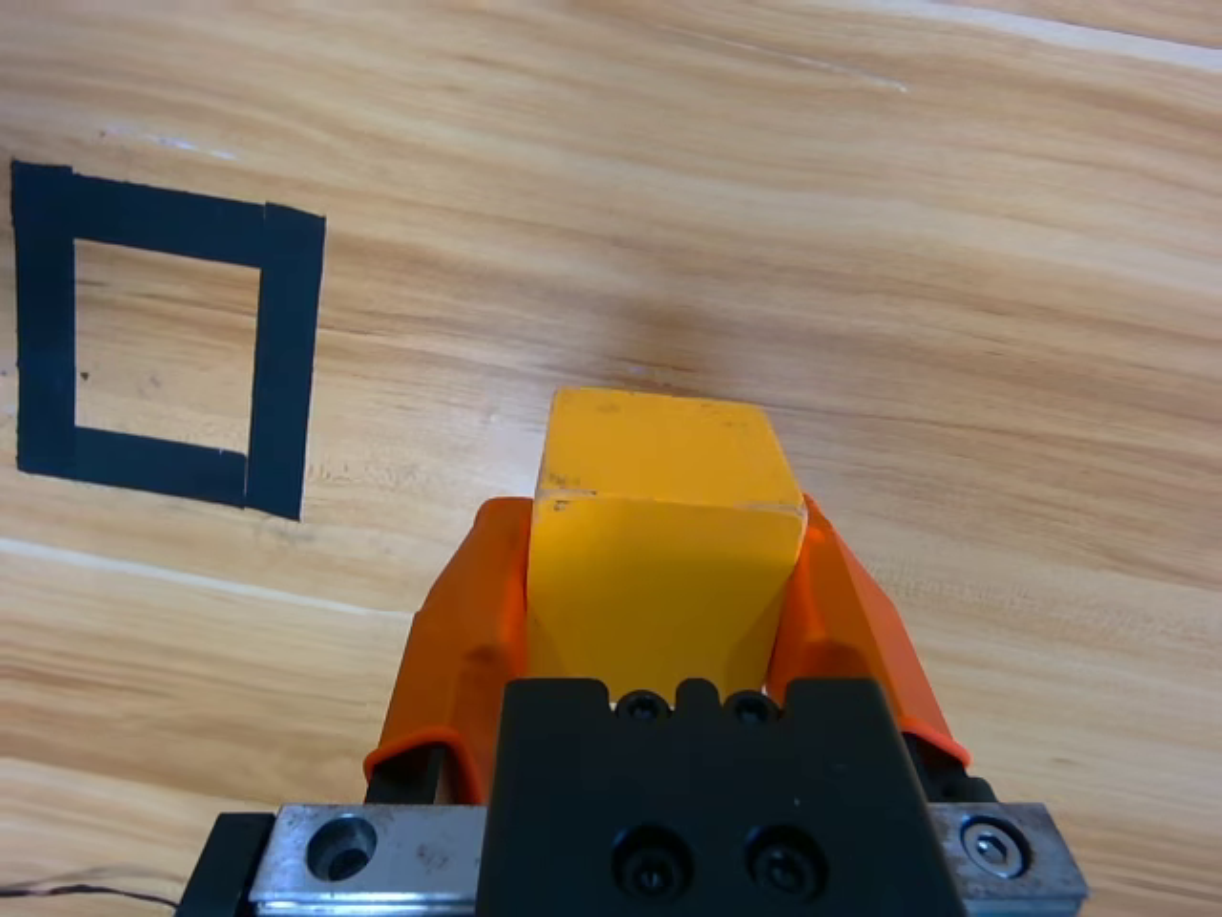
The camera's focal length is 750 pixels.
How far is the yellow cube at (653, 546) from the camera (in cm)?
12.2
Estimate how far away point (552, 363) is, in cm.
24.1
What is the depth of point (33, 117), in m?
0.231
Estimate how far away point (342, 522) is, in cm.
25.8
